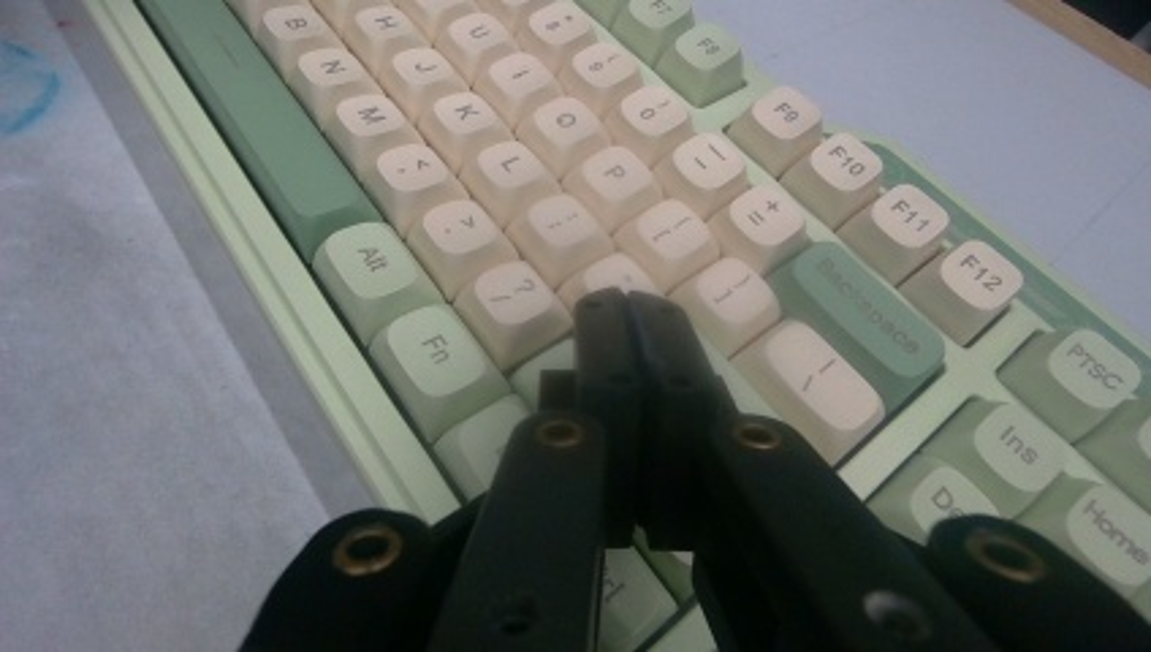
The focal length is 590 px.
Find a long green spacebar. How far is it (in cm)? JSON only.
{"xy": [313, 196], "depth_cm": 11.8}
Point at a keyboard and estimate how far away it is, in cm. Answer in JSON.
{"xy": [462, 158], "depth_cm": 13.1}
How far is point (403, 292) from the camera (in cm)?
11.0
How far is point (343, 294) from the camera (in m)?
0.11
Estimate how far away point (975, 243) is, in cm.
12.5
